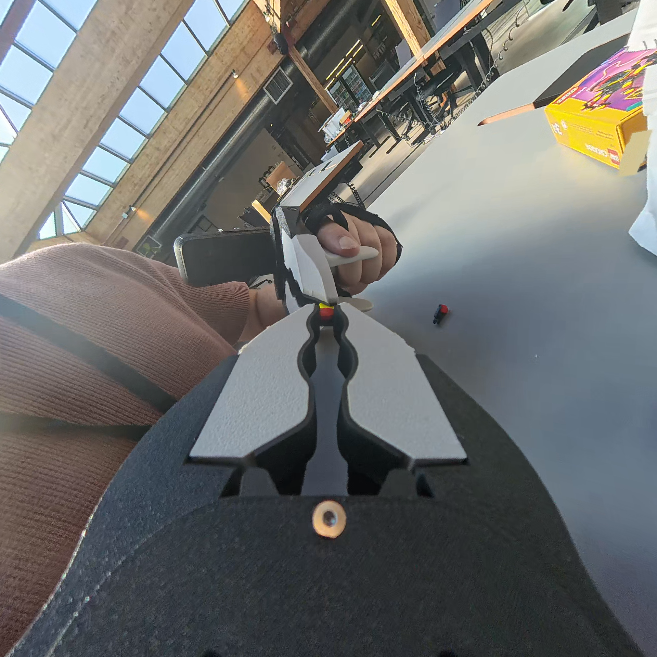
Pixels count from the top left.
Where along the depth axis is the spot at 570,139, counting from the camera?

Estimated at 291 millimeters.

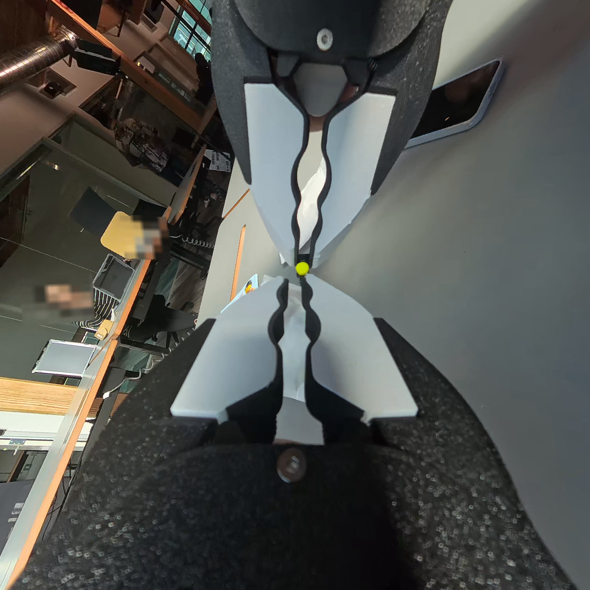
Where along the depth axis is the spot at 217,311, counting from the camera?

Estimated at 548 millimeters.

